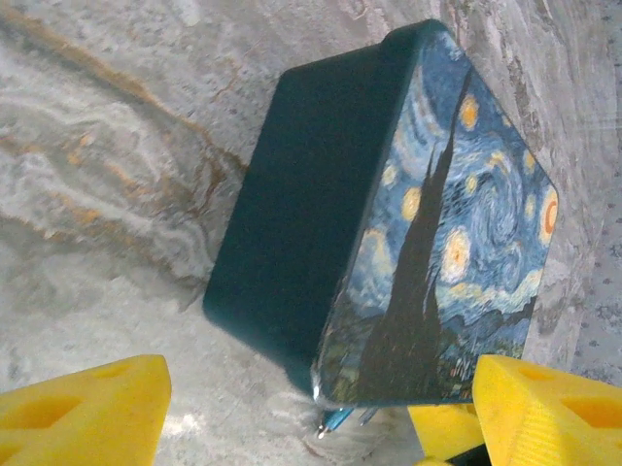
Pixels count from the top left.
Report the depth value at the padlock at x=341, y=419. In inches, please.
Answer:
From the viewpoint of this photo, the padlock at x=341, y=419 is 9.0 inches away.
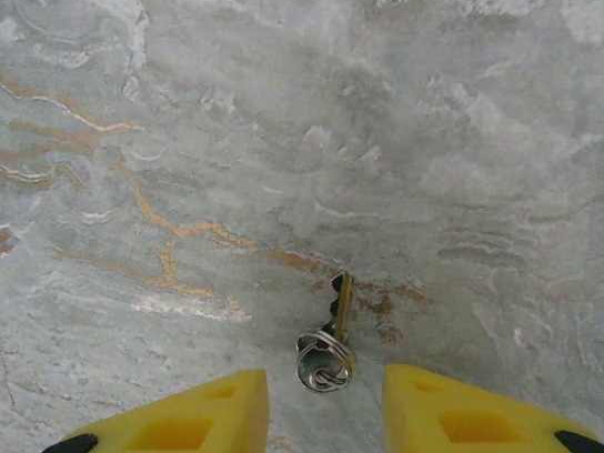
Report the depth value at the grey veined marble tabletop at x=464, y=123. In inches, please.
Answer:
From the viewpoint of this photo, the grey veined marble tabletop at x=464, y=123 is 3.3 inches away.
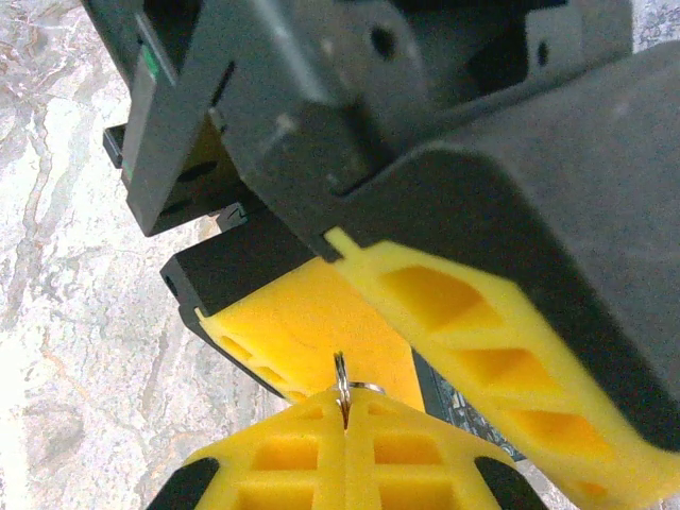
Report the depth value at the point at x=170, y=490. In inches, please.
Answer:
From the viewpoint of this photo, the point at x=170, y=490 is 2.2 inches away.
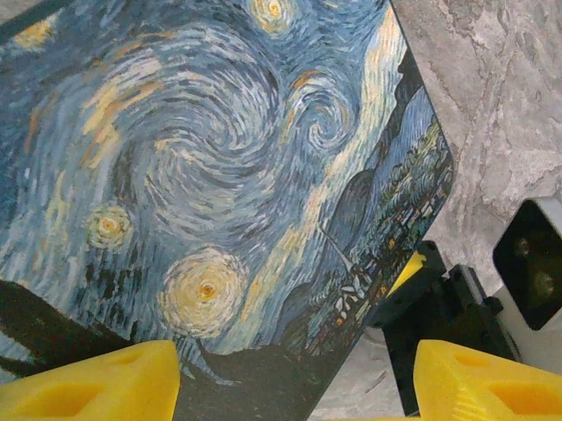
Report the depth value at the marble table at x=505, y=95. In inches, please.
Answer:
From the viewpoint of this photo, the marble table at x=505, y=95 is 13.8 inches away.
